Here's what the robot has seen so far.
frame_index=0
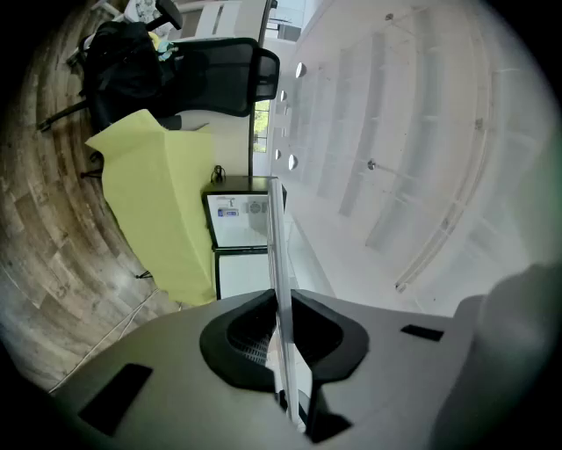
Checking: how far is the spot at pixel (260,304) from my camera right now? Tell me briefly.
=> The spot at pixel (260,304) sits 0.08m from the camera.
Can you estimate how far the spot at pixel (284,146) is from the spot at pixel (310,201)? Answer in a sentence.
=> The spot at pixel (284,146) lies at a distance from the spot at pixel (310,201) of about 1.82m.
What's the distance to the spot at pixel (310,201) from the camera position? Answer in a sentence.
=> As far as I can tell, the spot at pixel (310,201) is 3.96m from the camera.
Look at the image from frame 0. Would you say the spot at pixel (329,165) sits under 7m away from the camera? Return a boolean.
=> True
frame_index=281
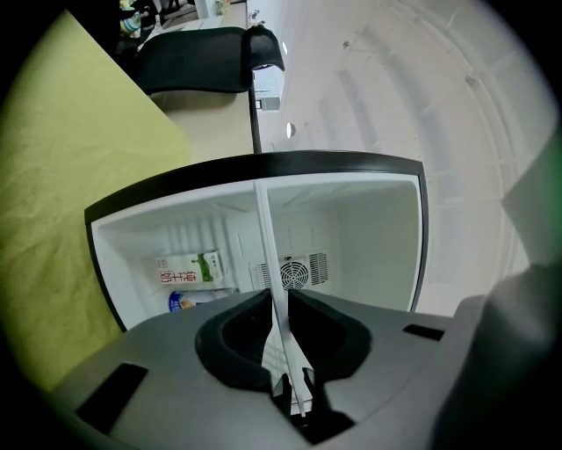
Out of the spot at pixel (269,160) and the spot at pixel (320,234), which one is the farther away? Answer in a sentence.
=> Of the spot at pixel (269,160) and the spot at pixel (320,234), the one farther from the camera is the spot at pixel (320,234).
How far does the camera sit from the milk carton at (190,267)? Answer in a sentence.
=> From the lens, the milk carton at (190,267) is about 0.18m away.
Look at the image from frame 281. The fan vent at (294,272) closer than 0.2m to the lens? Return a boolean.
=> False
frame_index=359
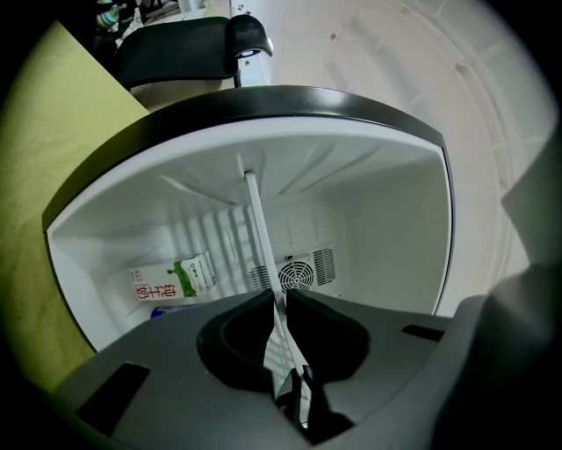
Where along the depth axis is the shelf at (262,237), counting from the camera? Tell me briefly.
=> The shelf at (262,237) appears at a camera distance of 0.10m.
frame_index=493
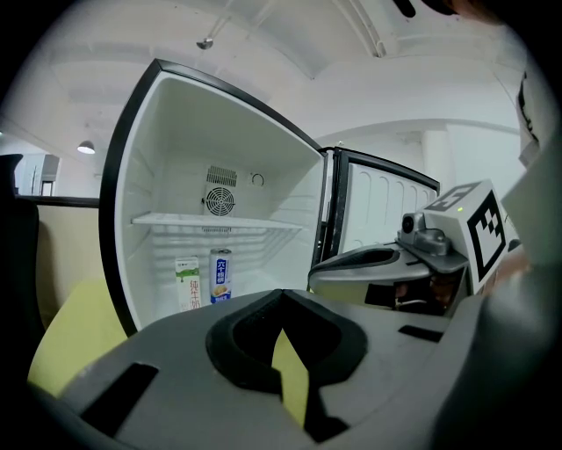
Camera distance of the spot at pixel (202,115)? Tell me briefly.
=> The spot at pixel (202,115) sits 0.17m from the camera.
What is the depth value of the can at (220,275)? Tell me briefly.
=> The can at (220,275) sits 0.27m from the camera.
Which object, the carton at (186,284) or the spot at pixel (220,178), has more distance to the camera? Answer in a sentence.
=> Depth comparison of the carton at (186,284) and the spot at pixel (220,178): the farther is the spot at pixel (220,178).
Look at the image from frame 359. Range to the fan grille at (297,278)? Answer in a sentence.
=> The camera sees the fan grille at (297,278) at a depth of 0.27m.
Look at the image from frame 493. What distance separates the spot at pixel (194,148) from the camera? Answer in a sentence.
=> Measured from the camera, the spot at pixel (194,148) is 0.29m away.
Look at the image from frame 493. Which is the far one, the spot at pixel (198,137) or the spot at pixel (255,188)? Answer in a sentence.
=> Looking at the spot at pixel (198,137) and the spot at pixel (255,188), the one further back is the spot at pixel (255,188).
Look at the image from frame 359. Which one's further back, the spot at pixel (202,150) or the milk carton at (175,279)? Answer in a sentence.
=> Comparing the milk carton at (175,279) and the spot at pixel (202,150), the more distant object is the milk carton at (175,279).
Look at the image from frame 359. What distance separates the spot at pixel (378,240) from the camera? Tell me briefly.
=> The spot at pixel (378,240) is at a depth of 0.20m.
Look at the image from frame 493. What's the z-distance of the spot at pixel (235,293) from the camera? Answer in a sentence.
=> The spot at pixel (235,293) has a depth from the camera of 0.33m.
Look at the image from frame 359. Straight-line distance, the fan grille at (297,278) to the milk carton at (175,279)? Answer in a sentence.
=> The segment joining the fan grille at (297,278) and the milk carton at (175,279) has a length of 0.22m.
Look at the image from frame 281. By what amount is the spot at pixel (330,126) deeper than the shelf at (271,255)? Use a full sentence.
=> The depth of the spot at pixel (330,126) minus the depth of the shelf at (271,255) comes out to 2.76m.
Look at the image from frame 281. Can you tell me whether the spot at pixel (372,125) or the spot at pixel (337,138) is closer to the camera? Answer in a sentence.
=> For the spot at pixel (372,125) versus the spot at pixel (337,138), closer to the camera is the spot at pixel (372,125).
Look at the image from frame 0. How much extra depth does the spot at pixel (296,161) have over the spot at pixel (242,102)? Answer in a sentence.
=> The range offset of the spot at pixel (296,161) beyond the spot at pixel (242,102) is 3.15m.
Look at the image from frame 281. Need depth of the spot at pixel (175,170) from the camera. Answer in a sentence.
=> Measured from the camera, the spot at pixel (175,170) is 0.09m away.
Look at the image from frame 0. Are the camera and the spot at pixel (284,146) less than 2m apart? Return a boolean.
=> False
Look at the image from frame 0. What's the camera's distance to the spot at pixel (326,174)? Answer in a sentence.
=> The spot at pixel (326,174) lies at roughly 3.67m from the camera.
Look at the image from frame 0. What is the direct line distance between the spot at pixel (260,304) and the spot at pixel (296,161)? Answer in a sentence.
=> The distance separating the spot at pixel (260,304) and the spot at pixel (296,161) is roughly 4.19m.
